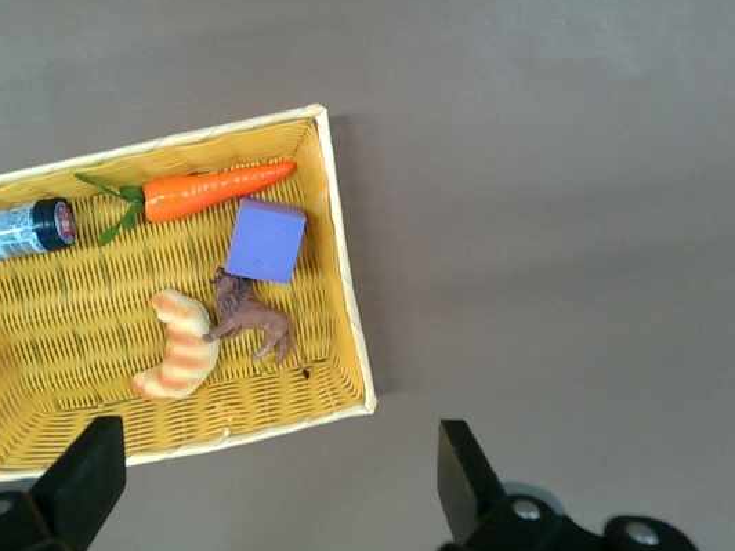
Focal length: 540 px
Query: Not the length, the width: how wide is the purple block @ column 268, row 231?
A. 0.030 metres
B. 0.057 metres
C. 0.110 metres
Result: B
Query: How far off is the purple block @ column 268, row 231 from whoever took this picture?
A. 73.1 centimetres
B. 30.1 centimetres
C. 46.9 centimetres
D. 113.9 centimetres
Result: C
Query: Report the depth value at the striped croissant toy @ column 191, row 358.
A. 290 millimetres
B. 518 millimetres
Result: B
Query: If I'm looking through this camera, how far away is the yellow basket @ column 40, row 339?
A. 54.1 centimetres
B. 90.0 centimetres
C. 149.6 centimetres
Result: A
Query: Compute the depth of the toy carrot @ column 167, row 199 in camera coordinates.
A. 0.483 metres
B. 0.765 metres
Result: A
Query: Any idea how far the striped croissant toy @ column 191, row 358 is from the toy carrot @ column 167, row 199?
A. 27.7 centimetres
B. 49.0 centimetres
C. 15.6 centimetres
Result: C
